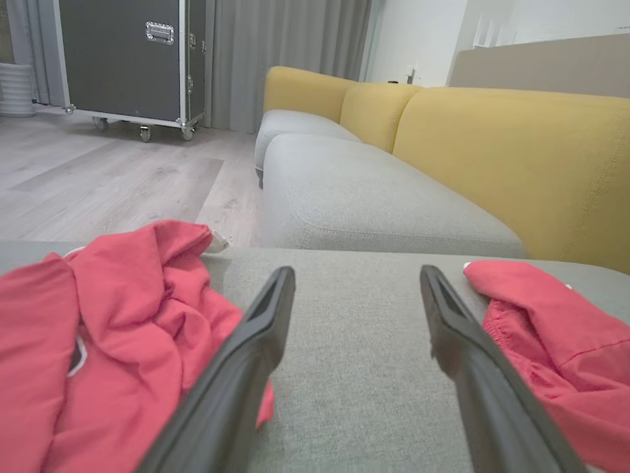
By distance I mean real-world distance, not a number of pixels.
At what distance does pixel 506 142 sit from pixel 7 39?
3260mm

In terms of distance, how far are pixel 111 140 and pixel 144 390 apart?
244.1cm

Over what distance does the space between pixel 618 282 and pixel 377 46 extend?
292.6 centimetres

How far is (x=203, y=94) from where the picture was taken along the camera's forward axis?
9.492 feet

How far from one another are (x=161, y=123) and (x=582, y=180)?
237.8 centimetres

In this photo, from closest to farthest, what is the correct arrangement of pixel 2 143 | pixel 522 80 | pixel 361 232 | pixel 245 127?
1. pixel 361 232
2. pixel 522 80
3. pixel 2 143
4. pixel 245 127

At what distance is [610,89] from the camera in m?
0.835

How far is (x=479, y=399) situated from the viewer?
6.3cm

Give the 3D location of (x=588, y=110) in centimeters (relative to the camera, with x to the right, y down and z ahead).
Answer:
(59.6, -27.8, 63.2)

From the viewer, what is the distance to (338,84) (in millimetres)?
2537

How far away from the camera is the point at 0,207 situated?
3.845 ft

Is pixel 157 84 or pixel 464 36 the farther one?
pixel 157 84

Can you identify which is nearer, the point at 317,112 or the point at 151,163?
the point at 151,163

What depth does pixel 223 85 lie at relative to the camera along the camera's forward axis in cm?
315.8

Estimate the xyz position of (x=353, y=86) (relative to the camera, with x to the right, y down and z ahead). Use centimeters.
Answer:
(29.5, -113.4, 245.5)

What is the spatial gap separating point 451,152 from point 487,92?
21.8 centimetres

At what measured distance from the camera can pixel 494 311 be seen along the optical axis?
0.855ft

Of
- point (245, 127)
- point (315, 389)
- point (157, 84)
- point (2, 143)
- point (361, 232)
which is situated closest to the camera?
point (315, 389)

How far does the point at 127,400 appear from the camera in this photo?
0.163 m

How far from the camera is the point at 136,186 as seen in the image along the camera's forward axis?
60.71 inches

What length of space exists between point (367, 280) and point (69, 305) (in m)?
0.237

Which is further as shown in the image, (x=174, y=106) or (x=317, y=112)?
(x=317, y=112)

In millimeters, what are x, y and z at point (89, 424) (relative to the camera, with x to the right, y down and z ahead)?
(-100, 84, 147)
